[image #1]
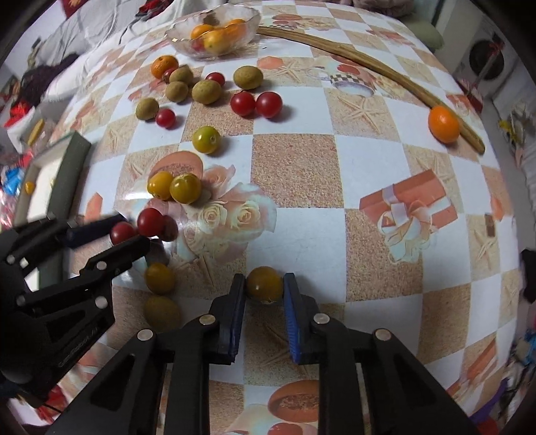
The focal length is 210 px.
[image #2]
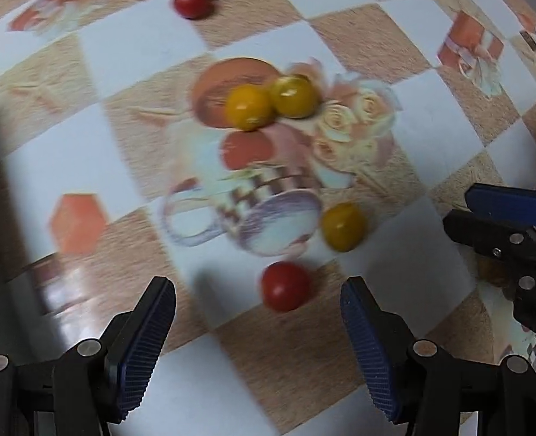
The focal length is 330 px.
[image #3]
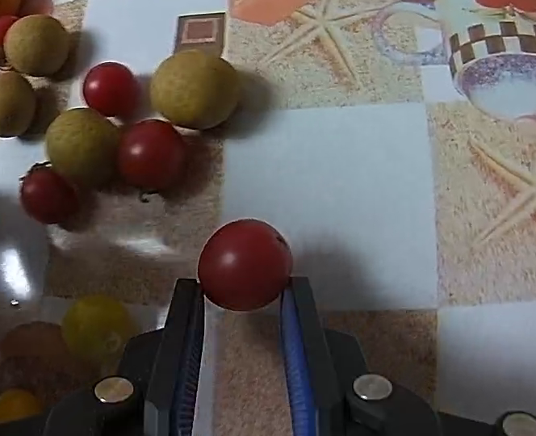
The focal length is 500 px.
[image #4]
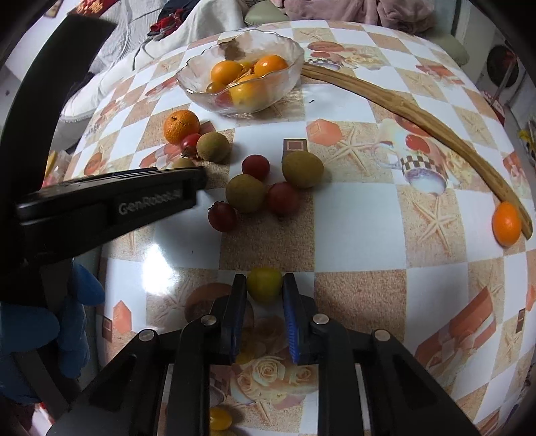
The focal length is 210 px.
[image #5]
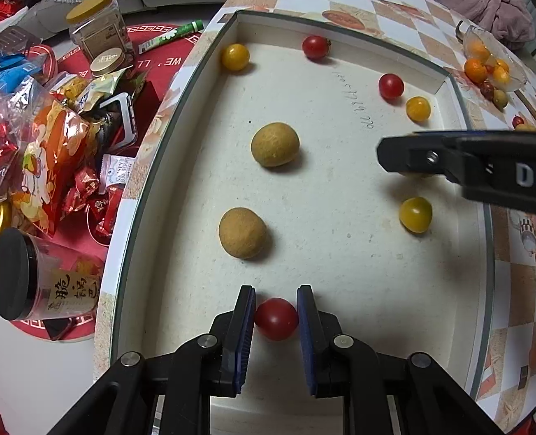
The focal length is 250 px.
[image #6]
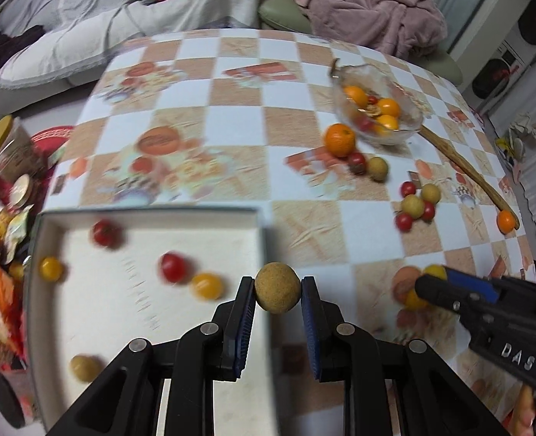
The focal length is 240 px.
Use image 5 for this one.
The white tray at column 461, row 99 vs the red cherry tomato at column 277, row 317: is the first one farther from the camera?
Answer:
Yes
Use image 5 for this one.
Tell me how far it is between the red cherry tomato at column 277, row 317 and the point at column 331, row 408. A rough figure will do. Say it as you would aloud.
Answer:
Seventy-four millimetres
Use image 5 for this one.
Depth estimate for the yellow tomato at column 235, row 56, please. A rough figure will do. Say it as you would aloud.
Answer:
One hundred sixty-three millimetres
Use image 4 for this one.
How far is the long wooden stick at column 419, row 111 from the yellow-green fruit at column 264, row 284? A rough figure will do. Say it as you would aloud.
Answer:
Two hundred twelve millimetres
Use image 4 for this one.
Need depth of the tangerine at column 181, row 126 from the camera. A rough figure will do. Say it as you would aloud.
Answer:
One hundred sixty millimetres
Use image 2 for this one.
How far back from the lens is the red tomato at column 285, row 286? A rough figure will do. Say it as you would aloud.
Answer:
One hundred thirty-two millimetres
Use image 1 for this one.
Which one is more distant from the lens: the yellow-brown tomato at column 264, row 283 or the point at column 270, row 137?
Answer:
The point at column 270, row 137
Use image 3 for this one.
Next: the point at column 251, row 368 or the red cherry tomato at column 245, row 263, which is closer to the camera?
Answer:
The red cherry tomato at column 245, row 263
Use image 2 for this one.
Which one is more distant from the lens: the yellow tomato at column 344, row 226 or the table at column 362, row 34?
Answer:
The table
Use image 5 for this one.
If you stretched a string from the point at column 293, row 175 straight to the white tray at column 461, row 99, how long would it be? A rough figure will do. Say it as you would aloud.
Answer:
One hundred seventy-three millimetres
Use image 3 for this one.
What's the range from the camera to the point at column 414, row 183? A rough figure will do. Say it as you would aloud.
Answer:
One hundred forty-five millimetres
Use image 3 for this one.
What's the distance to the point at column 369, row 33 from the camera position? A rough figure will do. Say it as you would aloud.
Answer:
One hundred fifty-eight millimetres
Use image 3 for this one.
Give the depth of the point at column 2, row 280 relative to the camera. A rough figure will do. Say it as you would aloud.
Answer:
One hundred sixty-nine millimetres
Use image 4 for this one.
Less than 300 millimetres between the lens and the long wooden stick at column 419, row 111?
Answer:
Yes
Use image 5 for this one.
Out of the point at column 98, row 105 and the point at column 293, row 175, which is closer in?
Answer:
The point at column 293, row 175
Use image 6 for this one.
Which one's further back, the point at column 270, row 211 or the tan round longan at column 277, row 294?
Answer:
The point at column 270, row 211
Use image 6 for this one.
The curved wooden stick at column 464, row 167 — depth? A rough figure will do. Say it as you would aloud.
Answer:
Two hundred seventy-seven millimetres
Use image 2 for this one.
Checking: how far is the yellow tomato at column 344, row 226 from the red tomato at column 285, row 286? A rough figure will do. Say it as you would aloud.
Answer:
Thirty-five millimetres
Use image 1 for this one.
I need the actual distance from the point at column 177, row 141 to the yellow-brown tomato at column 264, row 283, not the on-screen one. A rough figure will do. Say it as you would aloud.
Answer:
One hundred forty-three millimetres
